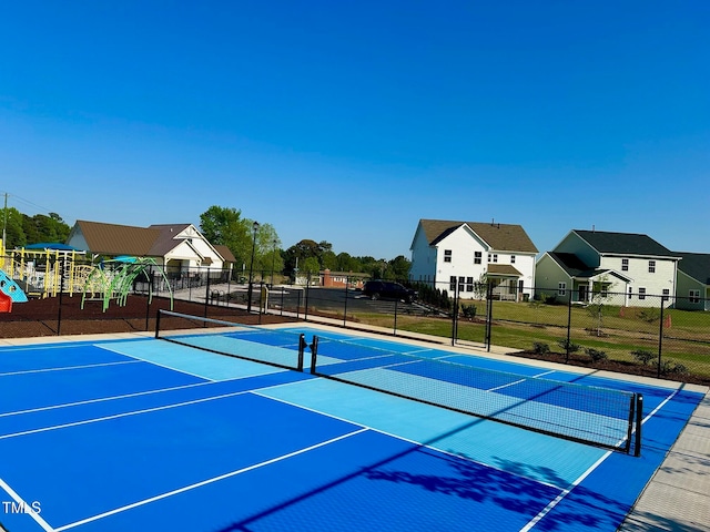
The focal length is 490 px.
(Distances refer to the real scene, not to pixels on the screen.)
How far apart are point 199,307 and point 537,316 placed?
2459 cm

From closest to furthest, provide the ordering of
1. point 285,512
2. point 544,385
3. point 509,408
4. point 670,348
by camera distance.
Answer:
point 285,512, point 509,408, point 544,385, point 670,348

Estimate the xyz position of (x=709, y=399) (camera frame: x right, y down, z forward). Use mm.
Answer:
(9671, 3647, 13273)

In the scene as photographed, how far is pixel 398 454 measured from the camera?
309 inches

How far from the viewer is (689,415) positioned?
1152 centimetres

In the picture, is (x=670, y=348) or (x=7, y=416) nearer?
(x=7, y=416)

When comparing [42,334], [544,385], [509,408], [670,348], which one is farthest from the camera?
[670,348]

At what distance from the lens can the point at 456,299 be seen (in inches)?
742

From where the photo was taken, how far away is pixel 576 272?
178 ft

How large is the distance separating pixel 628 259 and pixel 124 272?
52.4 meters

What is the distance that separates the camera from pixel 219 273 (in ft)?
196

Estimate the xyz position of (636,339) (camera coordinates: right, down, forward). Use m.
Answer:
(15.35, 4.03, 26.55)

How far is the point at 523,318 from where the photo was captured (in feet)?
114

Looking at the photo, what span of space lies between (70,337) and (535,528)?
17.9 meters

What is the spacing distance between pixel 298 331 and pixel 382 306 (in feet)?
54.7

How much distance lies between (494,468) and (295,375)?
7.01m

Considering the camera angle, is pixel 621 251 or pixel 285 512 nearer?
pixel 285 512

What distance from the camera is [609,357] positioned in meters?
19.6

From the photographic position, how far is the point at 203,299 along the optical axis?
37.8 meters

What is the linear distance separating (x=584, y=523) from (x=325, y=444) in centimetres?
397

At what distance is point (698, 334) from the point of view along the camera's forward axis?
30203 millimetres

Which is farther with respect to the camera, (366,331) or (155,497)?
(366,331)

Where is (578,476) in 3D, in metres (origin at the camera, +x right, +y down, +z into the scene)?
(3.43, 3.22, 7.46)
